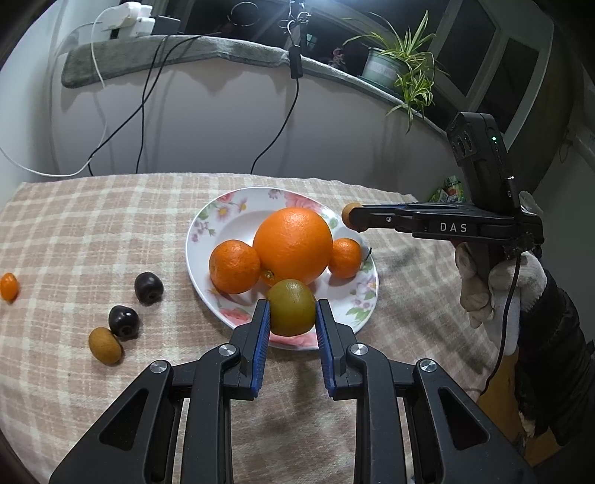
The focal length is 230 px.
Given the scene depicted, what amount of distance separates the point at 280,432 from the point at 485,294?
0.204m

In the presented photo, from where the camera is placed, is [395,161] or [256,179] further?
[395,161]

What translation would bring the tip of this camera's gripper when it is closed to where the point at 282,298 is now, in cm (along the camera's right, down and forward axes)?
(-0.5, -0.8, -1.4)

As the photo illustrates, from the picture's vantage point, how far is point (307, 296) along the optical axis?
12.0 centimetres

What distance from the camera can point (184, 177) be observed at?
0.893 ft

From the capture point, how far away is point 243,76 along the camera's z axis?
321 mm

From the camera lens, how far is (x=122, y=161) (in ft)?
1.147

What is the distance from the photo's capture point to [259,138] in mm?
435

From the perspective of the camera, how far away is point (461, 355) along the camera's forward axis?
0.692 ft

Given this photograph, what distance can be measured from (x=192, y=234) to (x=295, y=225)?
8.4cm

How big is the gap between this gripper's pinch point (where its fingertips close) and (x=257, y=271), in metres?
0.040

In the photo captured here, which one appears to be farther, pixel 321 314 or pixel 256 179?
pixel 256 179

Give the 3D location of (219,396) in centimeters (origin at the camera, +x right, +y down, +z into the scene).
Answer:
(-2.2, 4.5, 5.6)

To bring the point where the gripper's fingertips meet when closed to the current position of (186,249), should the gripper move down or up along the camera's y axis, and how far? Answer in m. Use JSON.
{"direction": "up", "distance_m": 0.033}

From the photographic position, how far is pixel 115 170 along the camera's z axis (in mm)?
354

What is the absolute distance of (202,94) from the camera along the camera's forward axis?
323 millimetres

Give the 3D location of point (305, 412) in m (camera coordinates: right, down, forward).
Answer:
(0.009, 0.120, 0.135)

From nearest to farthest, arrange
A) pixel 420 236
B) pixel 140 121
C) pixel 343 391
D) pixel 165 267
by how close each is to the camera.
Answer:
pixel 343 391, pixel 420 236, pixel 165 267, pixel 140 121

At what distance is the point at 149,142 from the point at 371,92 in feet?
1.583

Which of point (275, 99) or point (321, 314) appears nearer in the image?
point (321, 314)

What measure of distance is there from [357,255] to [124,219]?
242 mm

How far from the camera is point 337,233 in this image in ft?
0.827

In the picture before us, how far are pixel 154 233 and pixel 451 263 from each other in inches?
18.20

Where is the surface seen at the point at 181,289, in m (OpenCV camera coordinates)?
(-0.094, 0.036, 0.174)

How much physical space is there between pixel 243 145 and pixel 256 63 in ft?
0.582

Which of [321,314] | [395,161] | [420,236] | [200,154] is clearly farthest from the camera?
[395,161]

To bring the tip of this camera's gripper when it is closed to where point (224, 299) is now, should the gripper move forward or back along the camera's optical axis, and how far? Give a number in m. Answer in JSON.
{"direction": "forward", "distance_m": 0.025}
